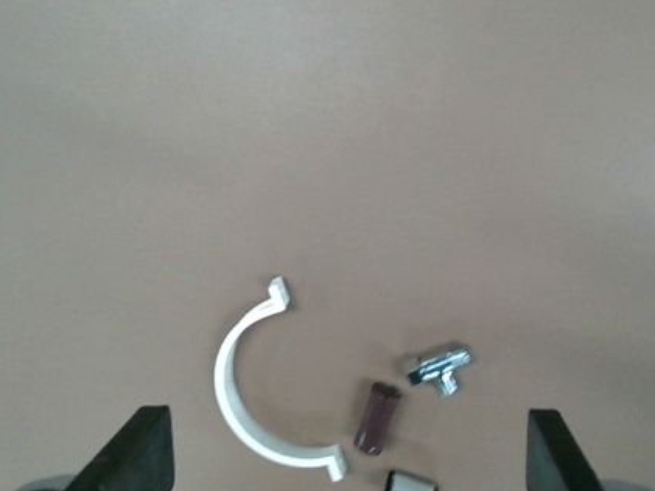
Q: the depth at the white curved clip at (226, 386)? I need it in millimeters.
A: Approximately 590 mm.
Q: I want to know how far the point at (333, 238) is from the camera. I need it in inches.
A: 22.0 in, roughly.
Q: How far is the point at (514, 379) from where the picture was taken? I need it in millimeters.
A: Roughly 552 mm from the viewpoint.
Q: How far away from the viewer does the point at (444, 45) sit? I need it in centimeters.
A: Roughly 50.7 cm.
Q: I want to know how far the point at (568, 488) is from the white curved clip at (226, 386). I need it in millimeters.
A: Approximately 506 mm.
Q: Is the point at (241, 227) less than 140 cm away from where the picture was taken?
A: yes
